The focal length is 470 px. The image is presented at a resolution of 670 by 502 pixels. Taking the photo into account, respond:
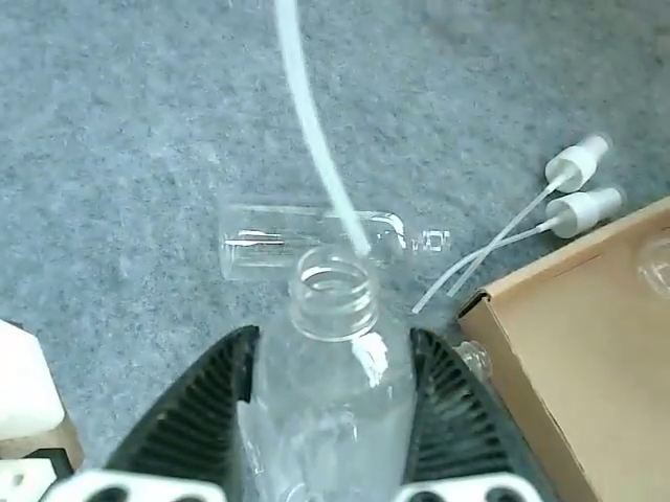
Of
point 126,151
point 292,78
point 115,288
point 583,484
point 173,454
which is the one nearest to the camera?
point 173,454

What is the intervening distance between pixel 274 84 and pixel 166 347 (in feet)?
0.55

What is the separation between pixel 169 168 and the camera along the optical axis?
0.26 meters

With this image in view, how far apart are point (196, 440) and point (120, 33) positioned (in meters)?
0.29

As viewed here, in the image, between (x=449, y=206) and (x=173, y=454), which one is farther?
(x=449, y=206)

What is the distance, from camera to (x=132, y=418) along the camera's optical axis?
20.9 cm

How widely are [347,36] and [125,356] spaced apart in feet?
0.77

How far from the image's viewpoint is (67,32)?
292 millimetres

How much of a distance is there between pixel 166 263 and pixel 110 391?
0.07m

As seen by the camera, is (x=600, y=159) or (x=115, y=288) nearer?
(x=115, y=288)

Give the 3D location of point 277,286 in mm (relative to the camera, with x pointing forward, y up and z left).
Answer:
(239, -18, 35)

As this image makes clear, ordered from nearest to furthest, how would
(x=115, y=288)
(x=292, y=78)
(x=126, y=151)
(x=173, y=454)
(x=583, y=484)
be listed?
(x=173, y=454) < (x=583, y=484) < (x=115, y=288) < (x=126, y=151) < (x=292, y=78)

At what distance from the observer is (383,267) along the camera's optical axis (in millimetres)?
249

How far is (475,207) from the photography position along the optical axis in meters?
0.27

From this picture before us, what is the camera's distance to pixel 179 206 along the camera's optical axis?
25.2 centimetres

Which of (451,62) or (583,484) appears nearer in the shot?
(583,484)

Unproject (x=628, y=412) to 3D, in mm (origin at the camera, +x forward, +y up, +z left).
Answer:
(231, -79, -138)

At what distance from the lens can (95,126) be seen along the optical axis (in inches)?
10.49

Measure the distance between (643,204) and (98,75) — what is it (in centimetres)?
33.2

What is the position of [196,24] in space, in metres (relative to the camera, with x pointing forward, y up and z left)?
(0.304, 0.146, 0.096)

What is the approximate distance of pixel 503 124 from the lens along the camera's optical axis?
11.64 inches

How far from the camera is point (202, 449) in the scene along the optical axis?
3.30 inches

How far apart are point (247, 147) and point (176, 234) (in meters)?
0.07
